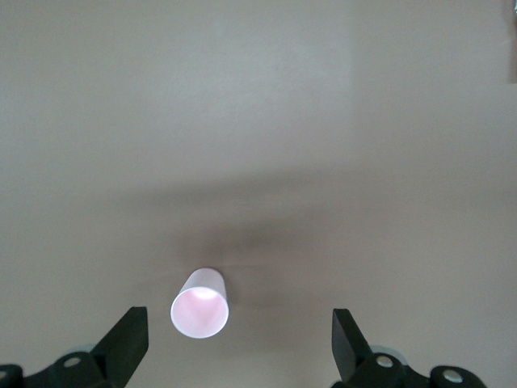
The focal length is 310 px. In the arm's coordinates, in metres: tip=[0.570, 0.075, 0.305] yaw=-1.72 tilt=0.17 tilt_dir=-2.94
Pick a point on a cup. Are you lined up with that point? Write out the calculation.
Cup: pixel (200, 305)
Where the gripper would land: (241, 188)
Offset right in the image ≈ -0.068 m
Offset up in the image ≈ -0.174 m
Image right, in the arm's axes = (cos(yaw), sin(yaw)) = (cos(-1.72), sin(-1.72)) = (-0.149, -0.989)
Image up, in the arm's axes = (-sin(yaw), cos(yaw)) = (0.989, -0.149)
Move = offset right · image right + offset up · image up = -0.068 · (-0.149, -0.989) + (-0.174) · (0.989, -0.149) = (-0.162, 0.093) m
Goal = tip + move = (0.570, 0.075) + (-0.162, 0.093) = (0.408, 0.168) m
Distance to move = √((-0.162)² + 0.093²) = 0.187 m
Lined up (within 0.02 m)? 0.187 ≥ 0.02, so no
